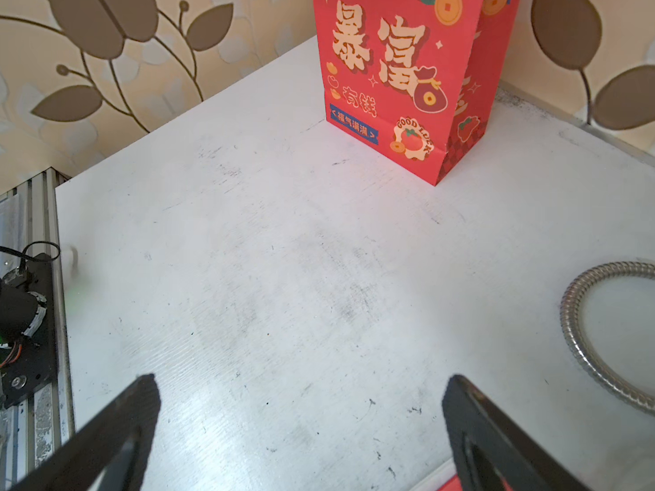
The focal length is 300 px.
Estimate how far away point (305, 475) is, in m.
0.26
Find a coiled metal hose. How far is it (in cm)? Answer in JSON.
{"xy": [600, 273], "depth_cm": 28.8}
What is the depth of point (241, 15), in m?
0.60
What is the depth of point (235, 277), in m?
0.38
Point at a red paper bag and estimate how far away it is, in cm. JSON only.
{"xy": [413, 25], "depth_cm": 28.2}
